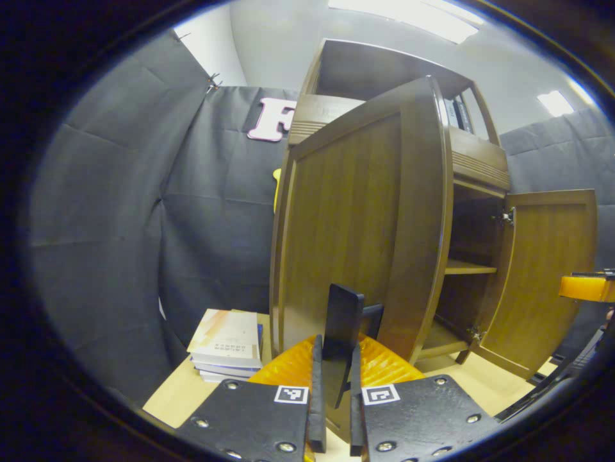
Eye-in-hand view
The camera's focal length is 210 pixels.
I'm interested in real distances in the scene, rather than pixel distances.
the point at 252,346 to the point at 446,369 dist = 63cm
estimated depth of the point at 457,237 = 62cm
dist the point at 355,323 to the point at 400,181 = 12cm
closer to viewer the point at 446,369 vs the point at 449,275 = the point at 446,369
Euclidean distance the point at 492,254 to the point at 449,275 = 26cm
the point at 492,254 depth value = 41cm
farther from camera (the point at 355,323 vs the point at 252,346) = the point at 252,346
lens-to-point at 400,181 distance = 14cm
